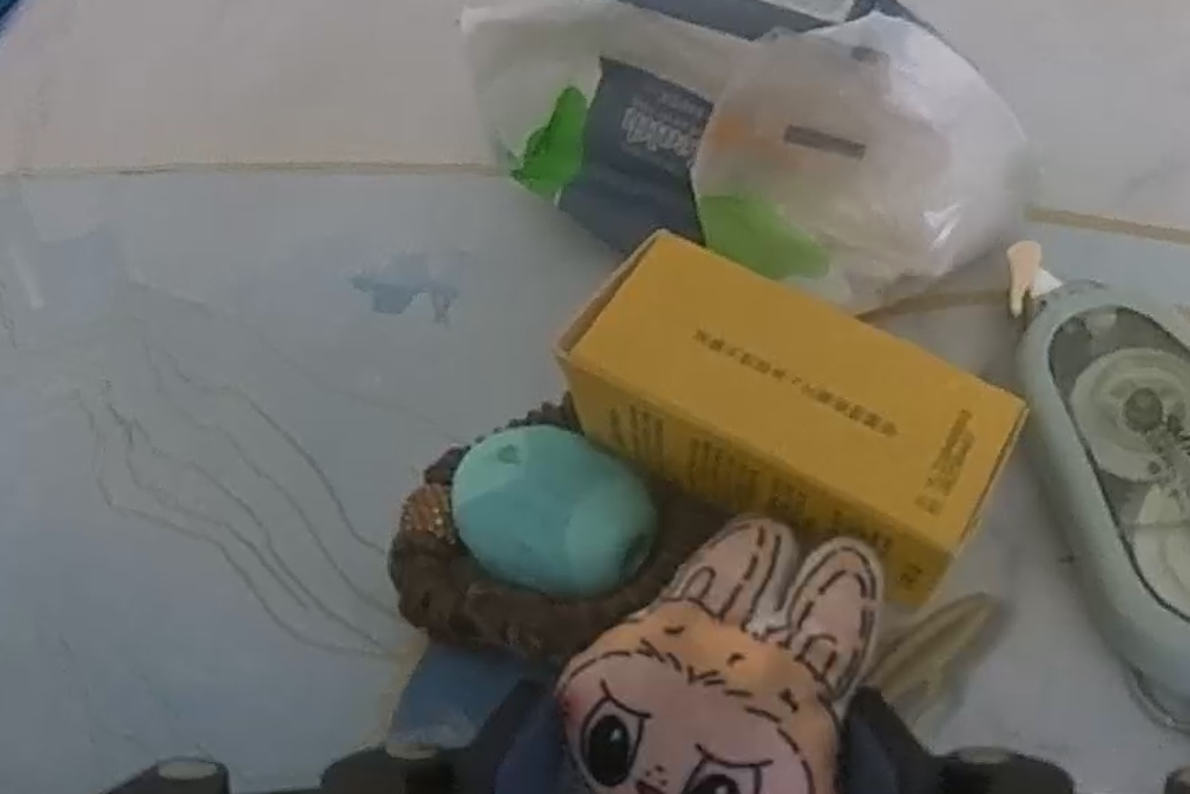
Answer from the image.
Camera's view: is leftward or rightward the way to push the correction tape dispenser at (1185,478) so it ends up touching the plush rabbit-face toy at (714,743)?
Leftward
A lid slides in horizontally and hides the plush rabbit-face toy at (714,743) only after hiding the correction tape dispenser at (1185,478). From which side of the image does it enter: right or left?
Right
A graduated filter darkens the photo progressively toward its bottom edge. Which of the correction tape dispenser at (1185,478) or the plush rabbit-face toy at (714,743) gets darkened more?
The plush rabbit-face toy
